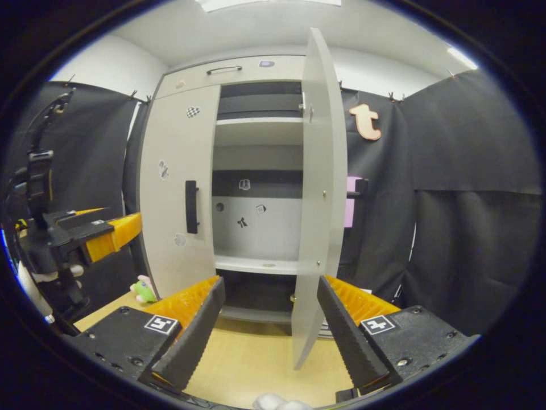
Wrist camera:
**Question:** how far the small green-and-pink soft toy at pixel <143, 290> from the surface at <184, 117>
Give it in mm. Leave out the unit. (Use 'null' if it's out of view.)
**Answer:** 243

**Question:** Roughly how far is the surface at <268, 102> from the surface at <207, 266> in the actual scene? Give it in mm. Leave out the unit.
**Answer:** 196

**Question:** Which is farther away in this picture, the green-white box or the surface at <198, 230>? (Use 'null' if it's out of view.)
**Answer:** null

